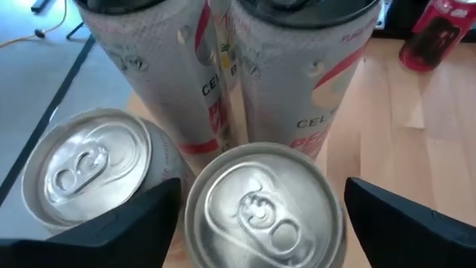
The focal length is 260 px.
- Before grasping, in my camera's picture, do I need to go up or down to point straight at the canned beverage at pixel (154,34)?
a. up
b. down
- a
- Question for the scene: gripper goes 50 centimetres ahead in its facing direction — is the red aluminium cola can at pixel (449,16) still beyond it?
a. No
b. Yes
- a
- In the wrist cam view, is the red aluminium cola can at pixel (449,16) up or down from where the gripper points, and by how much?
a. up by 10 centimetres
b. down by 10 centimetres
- a
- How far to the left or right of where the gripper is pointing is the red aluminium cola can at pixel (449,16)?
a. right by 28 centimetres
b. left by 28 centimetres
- a
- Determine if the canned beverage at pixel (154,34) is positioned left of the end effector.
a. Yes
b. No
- a
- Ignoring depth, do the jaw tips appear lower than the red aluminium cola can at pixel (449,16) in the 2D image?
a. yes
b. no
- a
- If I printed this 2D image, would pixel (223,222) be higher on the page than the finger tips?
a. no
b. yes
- a
